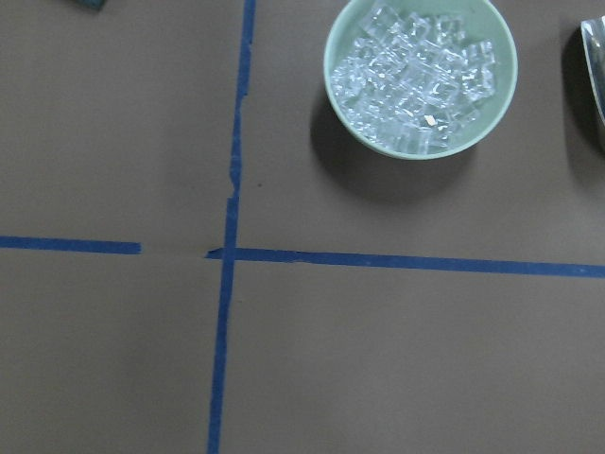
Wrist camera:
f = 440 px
From the viewpoint of this photo, pixel [423, 211] is 36 cm away.
Pixel [288, 181] has a depth from the camera of 36 cm.
The vector from pixel [423, 211] to pixel [445, 78] has a length of 10 cm.
The depth of pixel [549, 109] is 36 cm.
